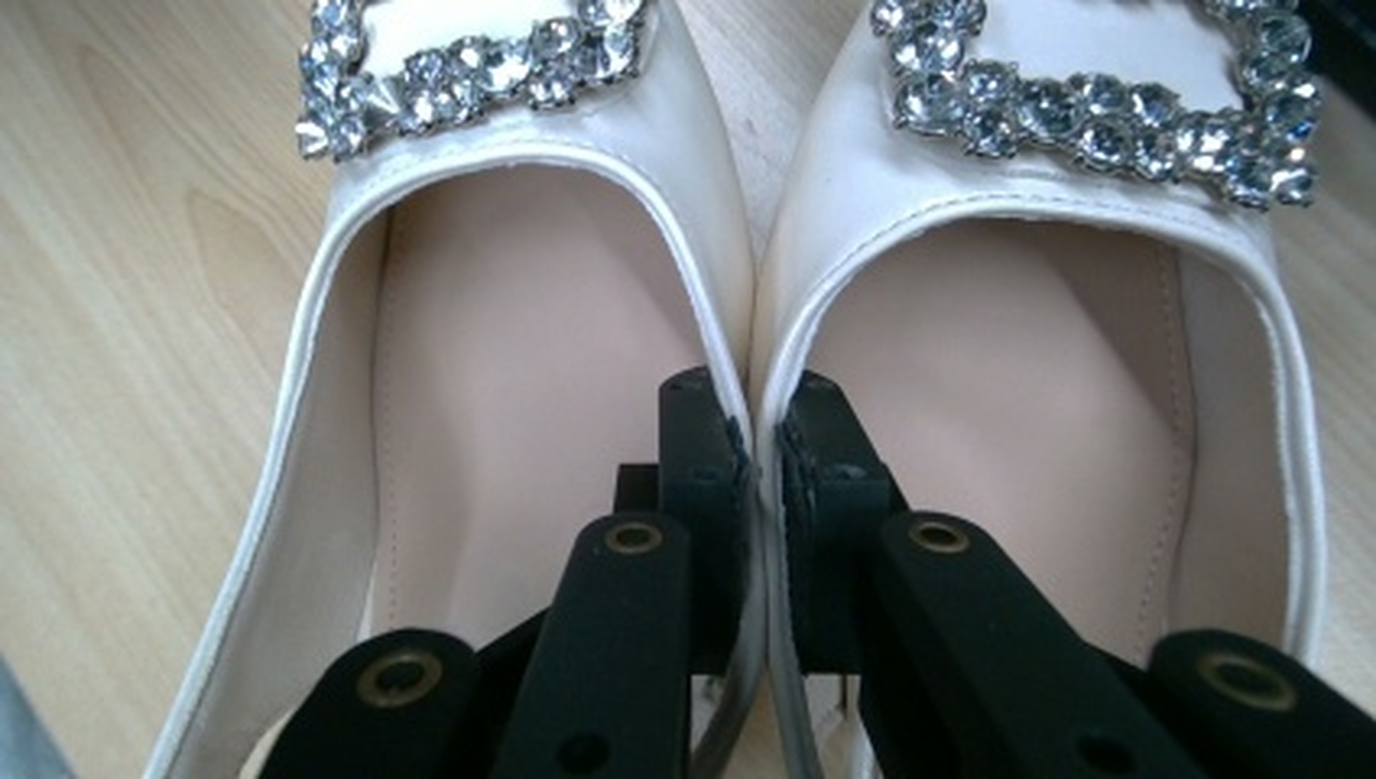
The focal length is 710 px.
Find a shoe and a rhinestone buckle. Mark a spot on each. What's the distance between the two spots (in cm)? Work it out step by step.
Shoe: pixel (452, 374), depth ~ 14.7 cm
Rhinestone buckle: pixel (1121, 124), depth ~ 9.0 cm
Offset across the image ~ 10.9 cm
Depth offset = 14.7 - 9.0 = 5.7 cm
Distance = sqrt(offset across the image**2 + depth offset**2) = sqrt(10.9**2 + 5.7**2) = 12.3 cm
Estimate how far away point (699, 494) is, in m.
0.077
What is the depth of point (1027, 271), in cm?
16.1
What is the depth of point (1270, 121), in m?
0.090
